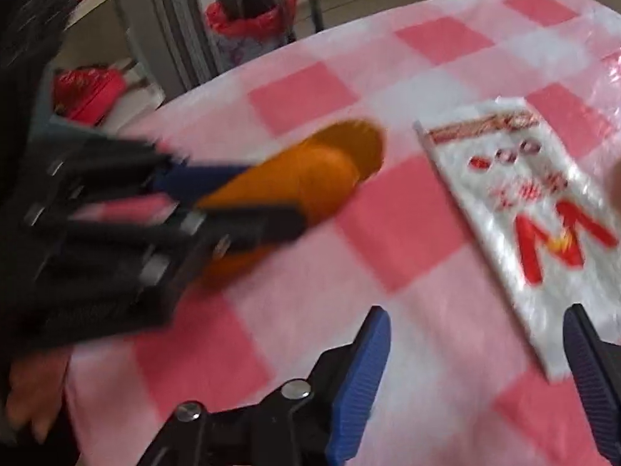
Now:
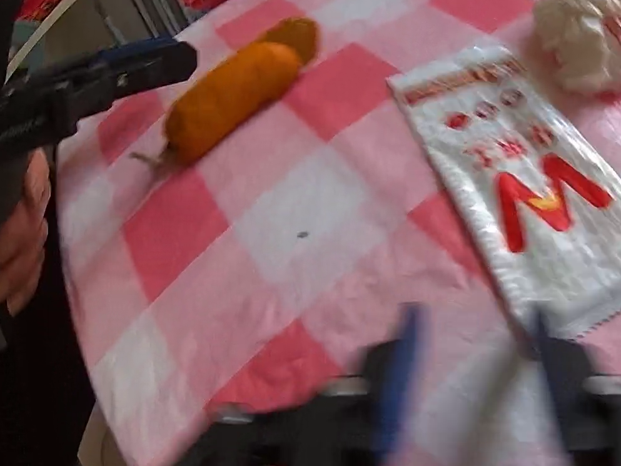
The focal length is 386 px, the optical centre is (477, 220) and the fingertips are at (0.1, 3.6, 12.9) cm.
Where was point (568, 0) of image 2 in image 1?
out of view
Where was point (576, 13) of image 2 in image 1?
out of view
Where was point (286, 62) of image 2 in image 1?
[340, 173]
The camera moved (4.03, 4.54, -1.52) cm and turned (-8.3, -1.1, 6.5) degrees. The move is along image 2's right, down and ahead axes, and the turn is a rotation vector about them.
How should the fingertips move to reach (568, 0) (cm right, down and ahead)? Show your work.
Same point in image 1: out of view, so can't triangulate
Depth by eye ≈ 17.1 cm
Right of the camera ≈ 4.6 cm
Down from the camera ≈ -11.3 cm
From the fingertips = (right, down, depth) - fingertips = (4.6, -11.3, 17.1) - (0.1, 3.6, 12.9) = (4.5, -14.9, 4.2) cm
Between the fingers? no
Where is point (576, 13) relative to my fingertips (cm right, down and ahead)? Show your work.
Same point in image 1: out of view, so can't triangulate
Depth by eye ≈ 16.7 cm
Right of the camera ≈ 4.9 cm
Down from the camera ≈ -10.2 cm
From the fingertips = (right, down, depth) - fingertips = (4.9, -10.2, 16.7) - (0.1, 3.6, 12.9) = (4.8, -13.8, 3.8) cm
Between the fingers? no
